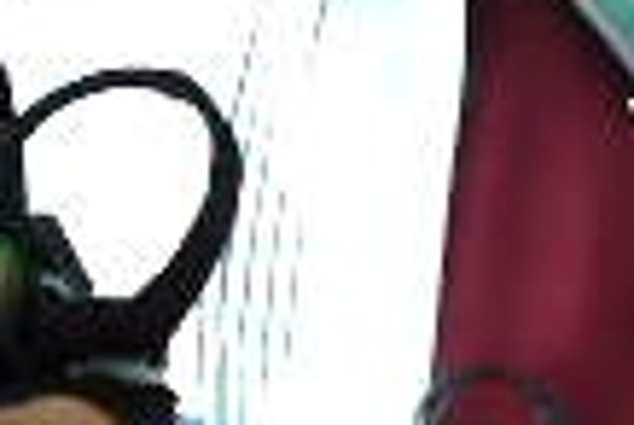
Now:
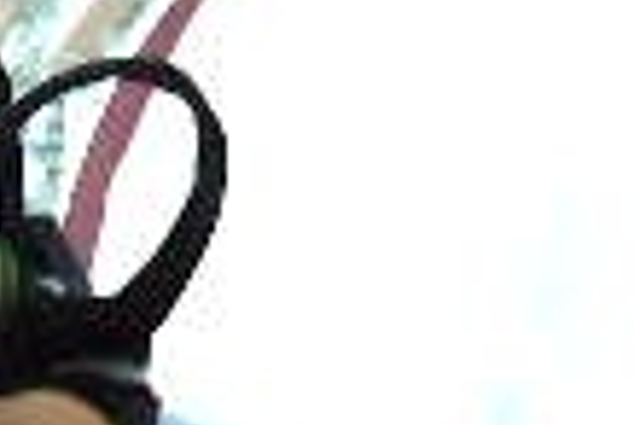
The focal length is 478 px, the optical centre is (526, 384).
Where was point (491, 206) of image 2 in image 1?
[169, 193]
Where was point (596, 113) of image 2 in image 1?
[240, 67]
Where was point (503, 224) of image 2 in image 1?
[180, 206]
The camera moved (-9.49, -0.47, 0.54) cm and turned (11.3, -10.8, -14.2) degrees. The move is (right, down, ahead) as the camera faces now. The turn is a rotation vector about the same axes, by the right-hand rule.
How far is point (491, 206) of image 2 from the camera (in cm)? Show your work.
Match in image 1: (169, 193)
Lens distortion: too large to triangulate
Depth ≈ 21.4 cm
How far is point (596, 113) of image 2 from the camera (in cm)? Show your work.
Match in image 1: (240, 67)
Lens distortion: too large to triangulate
Depth ≈ 20.2 cm
